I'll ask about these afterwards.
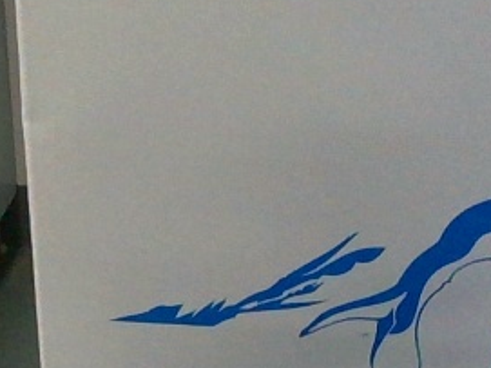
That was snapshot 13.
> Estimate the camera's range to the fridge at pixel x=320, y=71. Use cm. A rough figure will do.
Roughly 24 centimetres.
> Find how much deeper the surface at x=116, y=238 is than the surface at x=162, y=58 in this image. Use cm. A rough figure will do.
4 centimetres, approximately.
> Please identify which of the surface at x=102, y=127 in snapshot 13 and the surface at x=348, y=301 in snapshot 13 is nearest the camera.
the surface at x=102, y=127 in snapshot 13
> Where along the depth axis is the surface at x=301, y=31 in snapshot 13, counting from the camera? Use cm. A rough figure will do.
Depth: 23 centimetres.
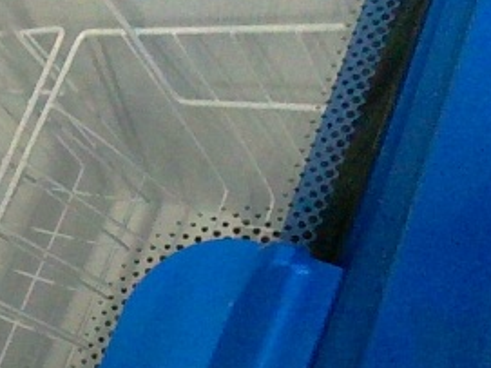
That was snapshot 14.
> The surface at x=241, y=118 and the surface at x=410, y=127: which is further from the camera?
My answer is the surface at x=241, y=118.
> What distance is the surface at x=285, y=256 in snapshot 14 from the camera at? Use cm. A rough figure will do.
Maybe 14 centimetres.
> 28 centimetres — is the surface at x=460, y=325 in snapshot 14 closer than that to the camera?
yes
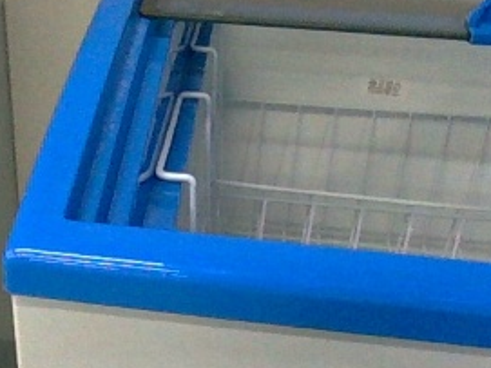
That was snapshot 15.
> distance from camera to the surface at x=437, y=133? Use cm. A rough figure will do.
About 82 centimetres.
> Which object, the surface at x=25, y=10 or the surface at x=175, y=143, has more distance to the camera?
That's the surface at x=25, y=10.
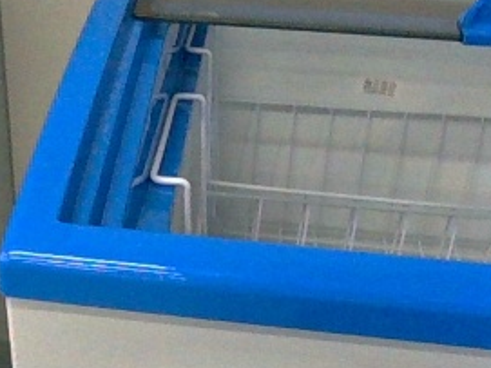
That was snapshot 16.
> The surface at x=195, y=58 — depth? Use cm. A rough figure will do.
58 centimetres from the camera.
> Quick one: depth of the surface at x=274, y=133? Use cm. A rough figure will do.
The camera is 82 centimetres from the surface at x=274, y=133.
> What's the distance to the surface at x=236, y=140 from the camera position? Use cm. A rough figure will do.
Roughly 83 centimetres.
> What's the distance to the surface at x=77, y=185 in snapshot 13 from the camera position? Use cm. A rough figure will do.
26 centimetres.
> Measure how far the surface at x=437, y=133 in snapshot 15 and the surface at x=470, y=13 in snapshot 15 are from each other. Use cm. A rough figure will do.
Roughly 34 centimetres.
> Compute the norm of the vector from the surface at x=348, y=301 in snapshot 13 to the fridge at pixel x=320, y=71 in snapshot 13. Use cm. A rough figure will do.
They're about 10 centimetres apart.
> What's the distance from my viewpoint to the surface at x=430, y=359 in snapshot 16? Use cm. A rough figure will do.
Its depth is about 32 centimetres.
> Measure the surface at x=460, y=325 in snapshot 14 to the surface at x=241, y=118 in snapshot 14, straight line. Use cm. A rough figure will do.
About 32 centimetres apart.
